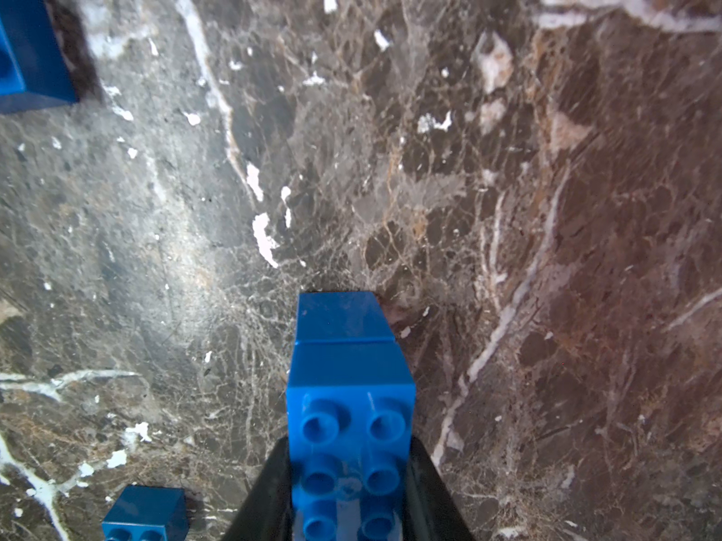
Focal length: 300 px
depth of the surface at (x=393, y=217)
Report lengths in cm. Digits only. 12.3
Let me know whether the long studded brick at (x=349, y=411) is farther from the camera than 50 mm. yes
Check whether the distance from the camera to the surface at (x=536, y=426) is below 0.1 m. no
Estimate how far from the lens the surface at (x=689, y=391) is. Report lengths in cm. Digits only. 15.5
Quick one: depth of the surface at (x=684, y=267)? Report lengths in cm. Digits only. 13.5
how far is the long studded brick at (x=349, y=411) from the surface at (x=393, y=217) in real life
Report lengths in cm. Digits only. 7.3
